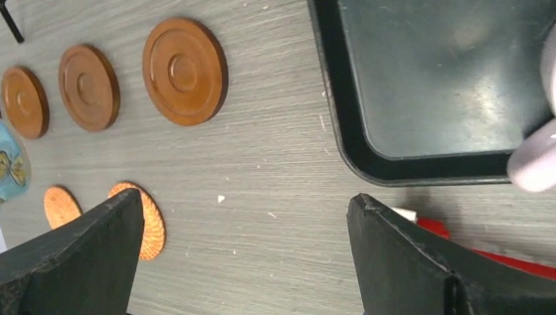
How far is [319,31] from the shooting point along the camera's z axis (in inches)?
12.85

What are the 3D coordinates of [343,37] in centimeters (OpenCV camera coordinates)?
(5.1, -9.5, 34.0)

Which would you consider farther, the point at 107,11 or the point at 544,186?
the point at 107,11

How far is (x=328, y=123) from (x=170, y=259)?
0.966ft

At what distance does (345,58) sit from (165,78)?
0.200 meters

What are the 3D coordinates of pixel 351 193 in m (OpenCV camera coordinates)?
(0.064, 0.031, 0.381)

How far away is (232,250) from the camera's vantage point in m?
0.479

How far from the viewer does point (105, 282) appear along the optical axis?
10.9cm

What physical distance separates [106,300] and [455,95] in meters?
0.277

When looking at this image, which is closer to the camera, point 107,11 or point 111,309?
point 111,309

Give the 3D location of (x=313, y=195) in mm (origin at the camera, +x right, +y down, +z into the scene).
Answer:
(32, 35, 401)

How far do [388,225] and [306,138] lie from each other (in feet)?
0.916

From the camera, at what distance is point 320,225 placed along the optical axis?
408 millimetres

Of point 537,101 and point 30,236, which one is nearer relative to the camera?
point 537,101

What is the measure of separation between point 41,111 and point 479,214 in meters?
0.565

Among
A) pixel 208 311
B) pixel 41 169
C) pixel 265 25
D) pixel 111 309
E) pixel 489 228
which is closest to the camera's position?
pixel 111 309

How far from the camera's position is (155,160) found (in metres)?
0.505

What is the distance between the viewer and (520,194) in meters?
0.310

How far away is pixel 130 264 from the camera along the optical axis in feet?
0.439

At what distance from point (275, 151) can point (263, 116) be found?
35mm

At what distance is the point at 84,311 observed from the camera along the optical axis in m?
0.096

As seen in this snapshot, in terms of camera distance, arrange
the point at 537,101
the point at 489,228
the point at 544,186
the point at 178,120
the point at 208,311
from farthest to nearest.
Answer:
the point at 208,311 → the point at 178,120 → the point at 489,228 → the point at 537,101 → the point at 544,186

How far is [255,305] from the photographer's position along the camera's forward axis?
19.09 inches
